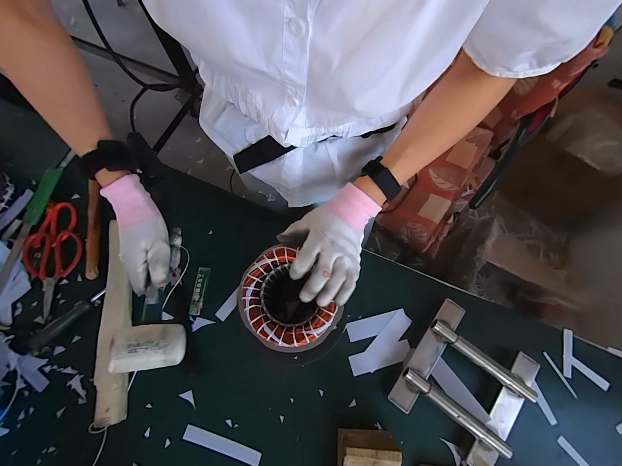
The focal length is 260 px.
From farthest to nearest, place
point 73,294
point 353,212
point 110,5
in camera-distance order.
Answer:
point 110,5, point 73,294, point 353,212

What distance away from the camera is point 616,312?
0.953m

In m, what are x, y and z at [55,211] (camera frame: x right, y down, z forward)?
(-0.496, -0.043, 0.509)

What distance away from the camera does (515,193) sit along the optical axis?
1.224 metres

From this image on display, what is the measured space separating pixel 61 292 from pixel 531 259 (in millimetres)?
1584

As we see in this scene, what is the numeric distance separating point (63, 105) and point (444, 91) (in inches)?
16.47

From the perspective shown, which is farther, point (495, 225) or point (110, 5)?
point (110, 5)

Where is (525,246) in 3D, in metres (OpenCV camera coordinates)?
(0.995, 0.061, 1.212)

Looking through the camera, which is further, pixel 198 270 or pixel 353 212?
pixel 198 270

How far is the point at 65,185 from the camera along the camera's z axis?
52.9 centimetres

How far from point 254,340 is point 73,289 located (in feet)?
1.122

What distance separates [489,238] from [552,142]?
0.682m

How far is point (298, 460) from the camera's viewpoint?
16.32 inches

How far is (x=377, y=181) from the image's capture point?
33.4 cm

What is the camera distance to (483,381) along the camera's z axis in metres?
0.434

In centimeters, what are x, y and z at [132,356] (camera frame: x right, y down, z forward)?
(-18.8, 13.0, 27.6)

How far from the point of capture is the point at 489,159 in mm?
837

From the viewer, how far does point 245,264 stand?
1.825ft

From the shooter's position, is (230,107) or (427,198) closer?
(230,107)

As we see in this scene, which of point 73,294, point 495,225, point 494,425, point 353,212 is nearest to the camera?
point 353,212

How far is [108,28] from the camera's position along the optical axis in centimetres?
128.3

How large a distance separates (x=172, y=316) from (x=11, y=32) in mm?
390

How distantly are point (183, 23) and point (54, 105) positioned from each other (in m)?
0.196
